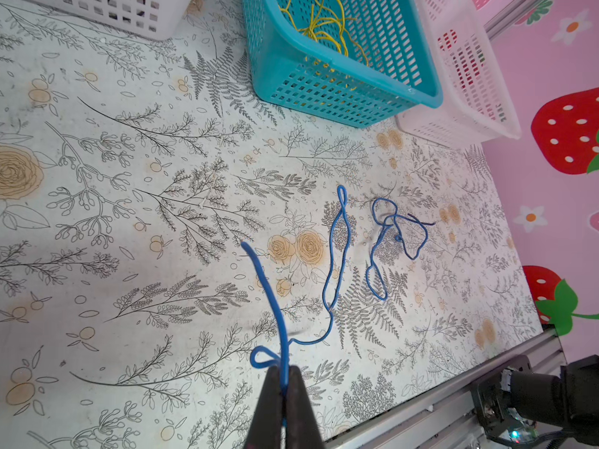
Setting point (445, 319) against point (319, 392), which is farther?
point (445, 319)

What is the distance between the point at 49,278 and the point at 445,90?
484 mm

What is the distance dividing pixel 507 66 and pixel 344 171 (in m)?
0.677

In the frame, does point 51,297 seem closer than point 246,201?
Yes

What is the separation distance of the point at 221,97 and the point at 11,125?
0.584ft

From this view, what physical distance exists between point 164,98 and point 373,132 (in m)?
0.316

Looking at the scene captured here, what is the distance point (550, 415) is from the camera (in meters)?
0.356

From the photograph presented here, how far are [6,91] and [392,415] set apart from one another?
18.02 inches

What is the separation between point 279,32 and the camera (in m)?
0.209

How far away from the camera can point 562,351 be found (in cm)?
59.4

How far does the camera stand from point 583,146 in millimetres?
593

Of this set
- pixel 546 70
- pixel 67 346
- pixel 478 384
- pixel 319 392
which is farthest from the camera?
pixel 546 70

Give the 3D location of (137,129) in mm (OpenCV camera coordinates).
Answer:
(-149, -81, 225)

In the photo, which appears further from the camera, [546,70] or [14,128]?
[546,70]

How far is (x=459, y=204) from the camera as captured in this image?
52.8 cm

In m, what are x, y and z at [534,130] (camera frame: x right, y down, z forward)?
(0.569, -0.212, 0.662)

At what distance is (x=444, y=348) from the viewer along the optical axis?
0.374m

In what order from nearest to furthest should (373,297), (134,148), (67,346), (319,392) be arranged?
(67,346), (134,148), (319,392), (373,297)

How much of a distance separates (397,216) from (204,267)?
0.287m

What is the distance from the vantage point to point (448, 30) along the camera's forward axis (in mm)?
618

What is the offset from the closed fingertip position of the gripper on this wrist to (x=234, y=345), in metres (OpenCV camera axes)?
(-0.052, 0.046, 0.125)

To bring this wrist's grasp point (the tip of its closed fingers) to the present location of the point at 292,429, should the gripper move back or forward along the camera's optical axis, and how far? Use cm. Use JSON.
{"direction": "back", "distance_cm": 2.9}

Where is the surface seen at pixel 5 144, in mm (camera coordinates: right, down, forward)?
(-213, -54, 171)

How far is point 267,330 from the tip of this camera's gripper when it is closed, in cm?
15.3

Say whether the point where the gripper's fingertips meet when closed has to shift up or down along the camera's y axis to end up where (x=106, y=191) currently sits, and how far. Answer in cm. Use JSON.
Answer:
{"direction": "up", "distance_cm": 8.0}

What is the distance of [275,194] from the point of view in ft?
0.944

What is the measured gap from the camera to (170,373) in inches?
7.28
